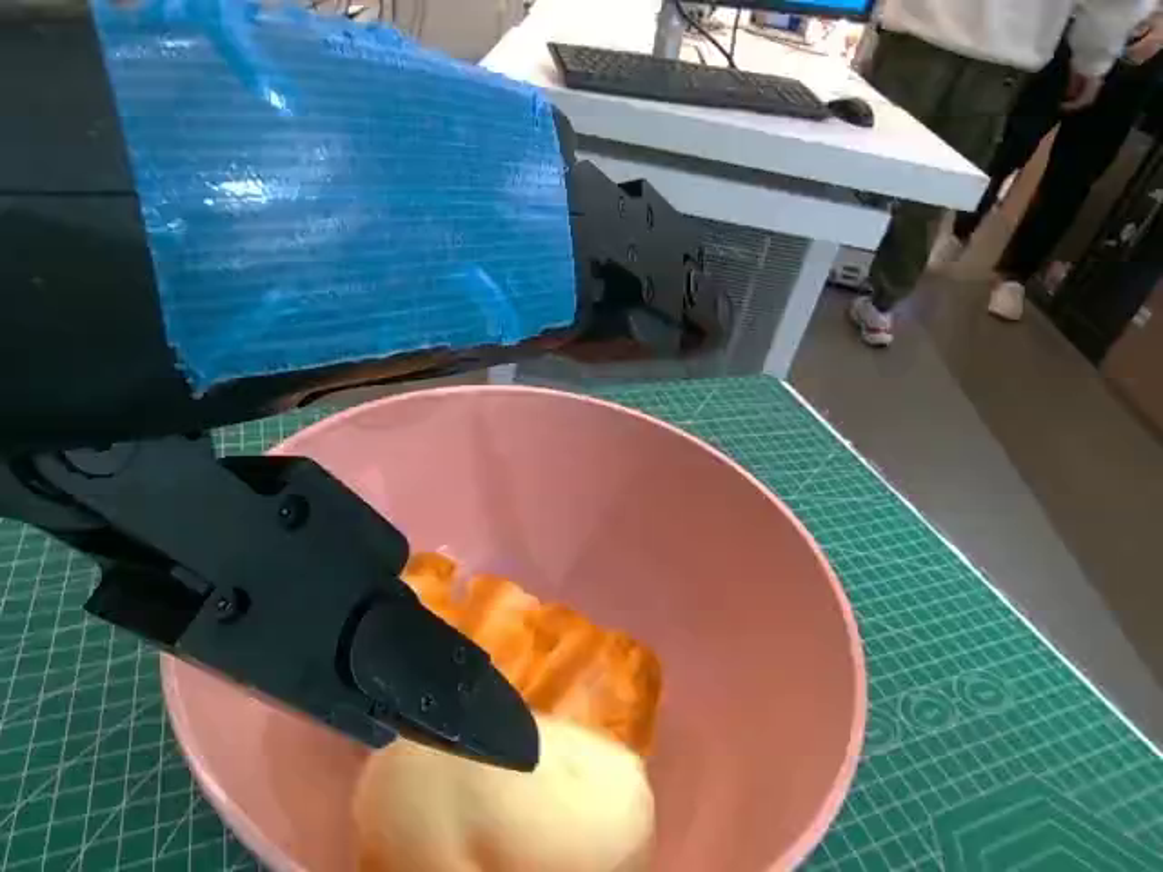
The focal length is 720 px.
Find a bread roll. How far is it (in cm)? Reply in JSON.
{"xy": [433, 812], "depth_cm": 16.3}
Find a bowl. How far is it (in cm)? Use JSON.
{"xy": [578, 498], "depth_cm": 29.2}
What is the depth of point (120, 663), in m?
0.251
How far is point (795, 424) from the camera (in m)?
0.479
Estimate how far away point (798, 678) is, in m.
0.218
